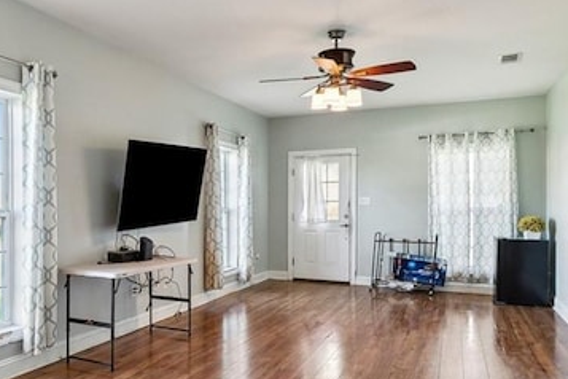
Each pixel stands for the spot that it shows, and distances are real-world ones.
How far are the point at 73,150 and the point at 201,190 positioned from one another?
6.35ft

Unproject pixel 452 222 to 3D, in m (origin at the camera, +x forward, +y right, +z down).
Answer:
(7.57, 2.30, 0.47)

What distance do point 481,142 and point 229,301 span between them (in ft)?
13.2

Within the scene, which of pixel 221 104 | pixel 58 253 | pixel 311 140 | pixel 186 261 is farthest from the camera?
pixel 311 140

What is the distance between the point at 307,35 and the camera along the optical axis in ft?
14.7

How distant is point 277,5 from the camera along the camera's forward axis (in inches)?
150

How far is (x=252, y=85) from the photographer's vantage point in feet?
20.5

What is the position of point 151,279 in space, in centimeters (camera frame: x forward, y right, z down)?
(492, -131, 89)

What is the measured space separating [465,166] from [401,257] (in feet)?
4.97

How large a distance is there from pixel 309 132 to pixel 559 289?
13.0 feet

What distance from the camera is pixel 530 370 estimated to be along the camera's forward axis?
4.06 metres

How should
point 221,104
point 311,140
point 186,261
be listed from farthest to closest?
point 311,140 > point 221,104 > point 186,261

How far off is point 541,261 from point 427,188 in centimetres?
180

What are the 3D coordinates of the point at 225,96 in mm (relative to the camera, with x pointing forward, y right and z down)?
(6816, -795, -1216)

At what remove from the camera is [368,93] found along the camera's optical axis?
6.96m

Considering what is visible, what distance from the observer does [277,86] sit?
6.39 m

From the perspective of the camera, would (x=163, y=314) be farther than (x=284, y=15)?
Yes

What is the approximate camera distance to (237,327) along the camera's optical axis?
515 centimetres

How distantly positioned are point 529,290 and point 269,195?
3.88 meters

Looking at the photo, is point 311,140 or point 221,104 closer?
point 221,104

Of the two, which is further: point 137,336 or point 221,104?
point 221,104

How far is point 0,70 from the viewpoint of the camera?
3.36 metres

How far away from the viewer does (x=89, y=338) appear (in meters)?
4.17
